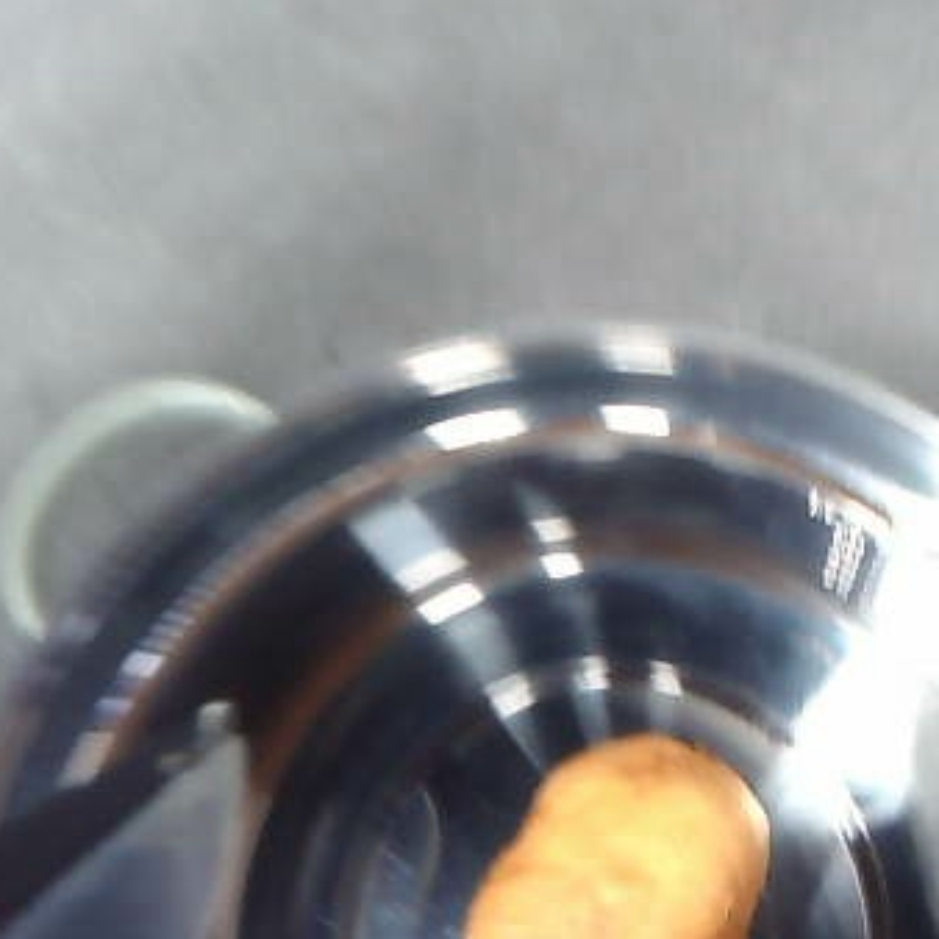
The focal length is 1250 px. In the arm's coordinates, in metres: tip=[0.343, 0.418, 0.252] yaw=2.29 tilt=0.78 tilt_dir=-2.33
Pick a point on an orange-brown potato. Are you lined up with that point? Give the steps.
Orange-brown potato: at (615, 937)
Where the gripper would land if it went straight down: (637, 891)
Error right in the image: about -0.004 m
Error up in the image: about -0.009 m
Image right, in the arm's axes = (cos(yaw), sin(yaw)) = (cos(2.29), sin(2.29)) = (-0.659, 0.752)
Image up, in the arm's axes = (-sin(yaw), cos(yaw)) = (-0.752, -0.659)
Move = error right * image right + error up * image up = -0.004 * (-0.659, 0.752) + (-0.009) * (-0.752, -0.659) = (0.009, 0.003) m
New position = tip + move = (0.343, 0.418) + (0.009, 0.003) = (0.352, 0.421) m
Distance to move = sqrt(0.009^2 + 0.003^2) = 0.009 m
Lined up (within 0.02 m)? 0.009 < 0.02, so yes
